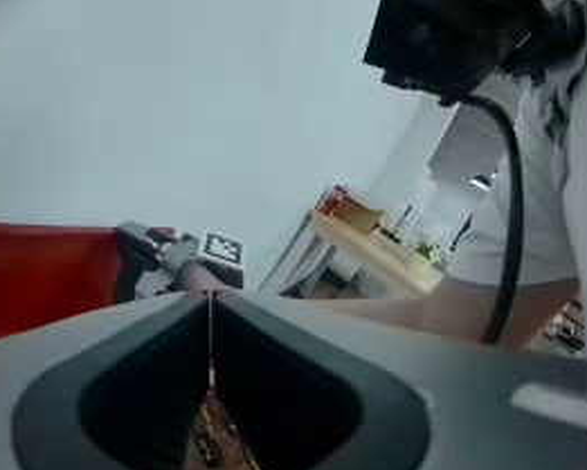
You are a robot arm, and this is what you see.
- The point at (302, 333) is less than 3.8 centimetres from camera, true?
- no
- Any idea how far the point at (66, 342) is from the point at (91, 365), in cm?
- about 1.2 centimetres
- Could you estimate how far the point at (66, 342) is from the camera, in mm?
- about 73 millimetres
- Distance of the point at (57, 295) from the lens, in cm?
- about 46.5 centimetres
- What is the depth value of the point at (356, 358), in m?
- about 0.080 metres
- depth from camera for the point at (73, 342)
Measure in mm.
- about 73 millimetres
